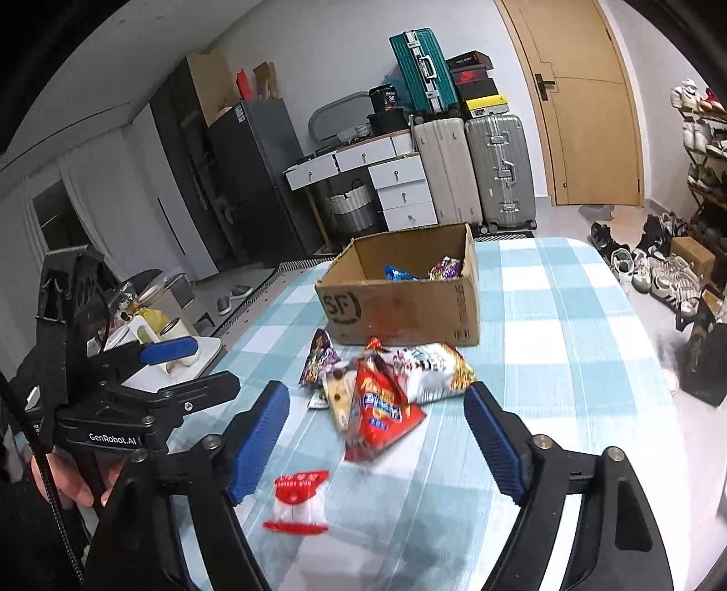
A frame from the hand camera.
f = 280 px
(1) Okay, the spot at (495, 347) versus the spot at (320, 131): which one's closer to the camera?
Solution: The spot at (495, 347)
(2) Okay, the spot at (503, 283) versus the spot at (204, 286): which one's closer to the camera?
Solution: The spot at (503, 283)
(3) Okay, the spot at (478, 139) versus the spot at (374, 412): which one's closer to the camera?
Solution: The spot at (374, 412)
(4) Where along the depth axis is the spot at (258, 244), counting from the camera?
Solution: About 8.9 feet
